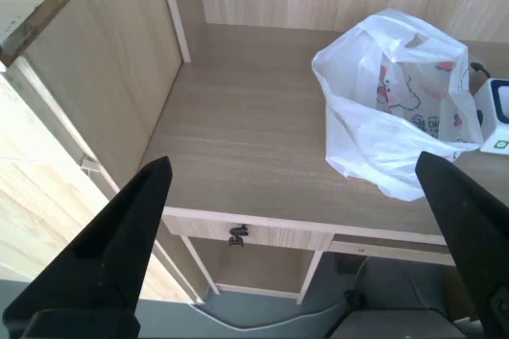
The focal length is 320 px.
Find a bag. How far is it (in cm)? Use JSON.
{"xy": [392, 73], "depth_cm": 58.9}
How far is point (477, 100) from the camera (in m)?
0.52
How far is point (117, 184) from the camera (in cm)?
43.4
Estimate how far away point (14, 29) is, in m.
0.26
